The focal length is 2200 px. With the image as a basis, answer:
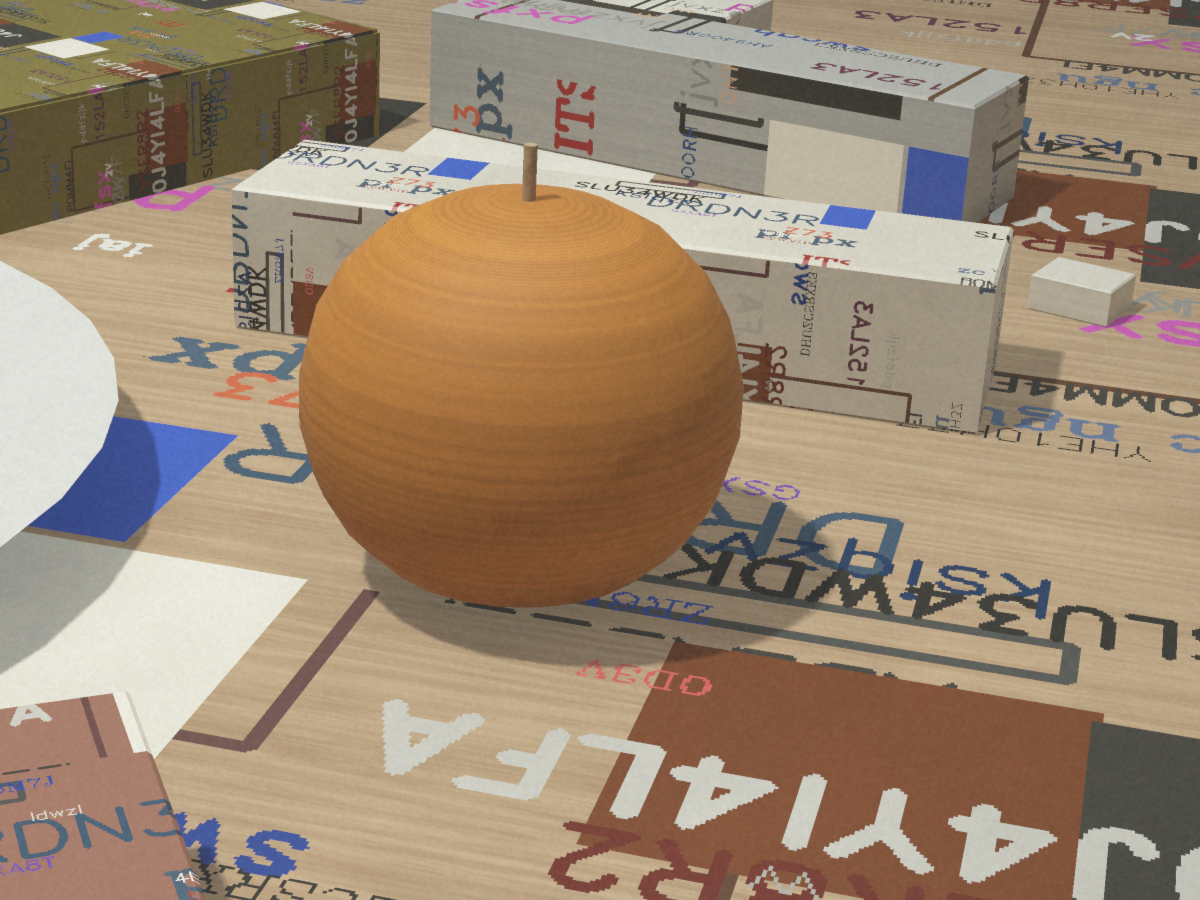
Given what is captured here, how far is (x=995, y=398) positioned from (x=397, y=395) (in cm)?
19.6

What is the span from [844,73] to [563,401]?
0.304 m

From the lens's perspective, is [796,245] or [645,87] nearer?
[796,245]

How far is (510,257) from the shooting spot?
37.9 centimetres

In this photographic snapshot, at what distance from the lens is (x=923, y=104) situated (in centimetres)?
62.6

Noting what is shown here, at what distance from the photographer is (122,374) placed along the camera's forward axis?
0.510 metres

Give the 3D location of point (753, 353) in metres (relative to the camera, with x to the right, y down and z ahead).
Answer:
(0.035, -0.022, 0.507)

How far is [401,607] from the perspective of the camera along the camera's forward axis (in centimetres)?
41.2

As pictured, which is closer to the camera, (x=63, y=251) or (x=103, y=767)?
(x=103, y=767)

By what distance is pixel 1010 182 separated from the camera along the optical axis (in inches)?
26.16

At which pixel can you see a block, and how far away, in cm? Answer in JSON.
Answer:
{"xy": [1081, 291], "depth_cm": 57.1}

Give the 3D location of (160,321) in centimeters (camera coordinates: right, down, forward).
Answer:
(-10.8, -3.2, 54.2)

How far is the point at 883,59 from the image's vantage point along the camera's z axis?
0.665 metres

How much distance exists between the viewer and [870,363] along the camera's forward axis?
501mm

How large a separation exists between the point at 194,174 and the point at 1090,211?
0.268m

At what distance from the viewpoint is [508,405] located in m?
0.370

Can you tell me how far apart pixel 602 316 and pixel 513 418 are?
24 millimetres

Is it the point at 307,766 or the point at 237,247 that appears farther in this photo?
the point at 237,247
